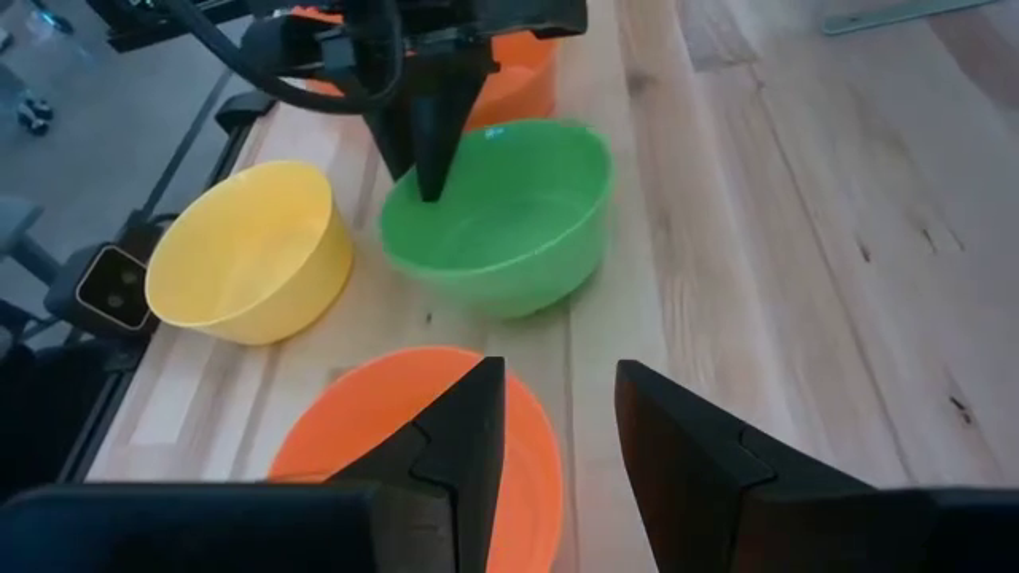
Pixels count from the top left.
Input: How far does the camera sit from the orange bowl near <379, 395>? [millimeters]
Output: roughly 228 mm
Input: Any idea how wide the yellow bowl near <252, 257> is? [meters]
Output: roughly 0.116 m
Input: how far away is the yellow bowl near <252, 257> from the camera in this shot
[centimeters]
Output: roughly 34.7 cm
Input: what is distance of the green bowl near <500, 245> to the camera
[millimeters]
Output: roughly 288 mm
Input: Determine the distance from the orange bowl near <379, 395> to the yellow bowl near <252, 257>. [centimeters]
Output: roughly 18.0 cm
